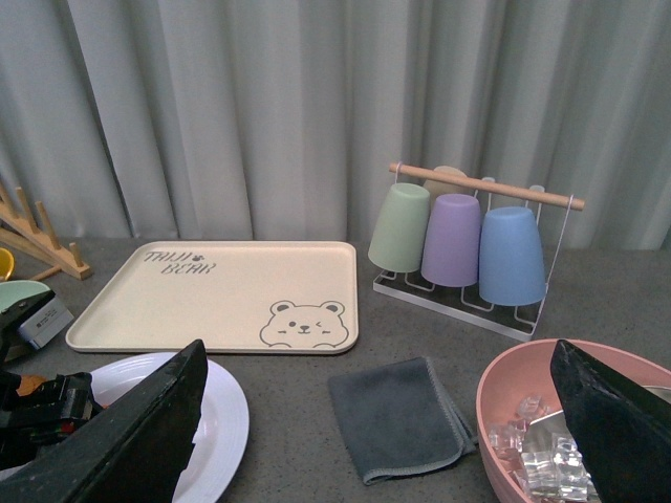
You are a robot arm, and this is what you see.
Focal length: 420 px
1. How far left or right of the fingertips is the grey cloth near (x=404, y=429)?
right: 59 millimetres
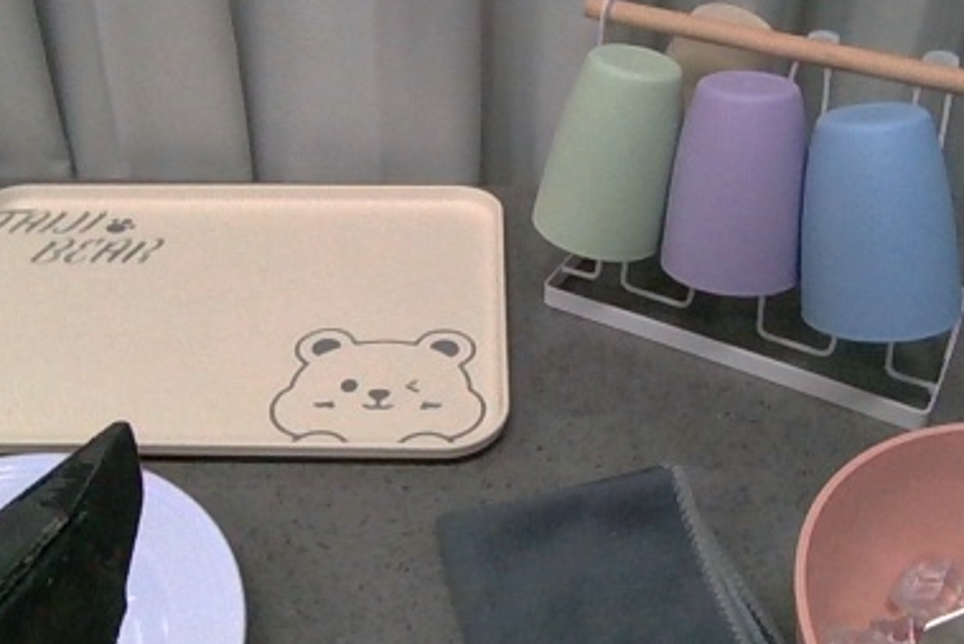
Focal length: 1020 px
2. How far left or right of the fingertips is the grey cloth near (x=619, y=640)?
right: 60 millimetres
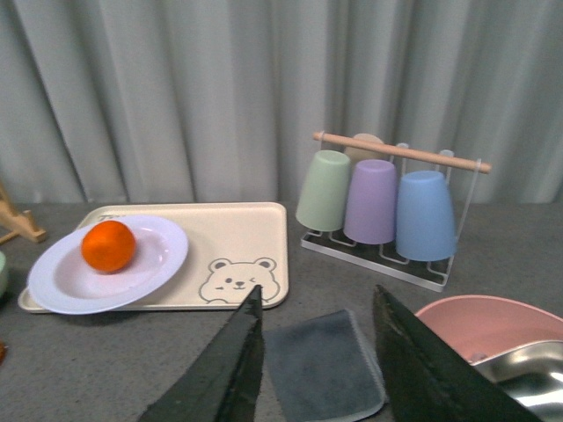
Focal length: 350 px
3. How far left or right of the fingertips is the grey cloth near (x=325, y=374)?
right: 40 millimetres
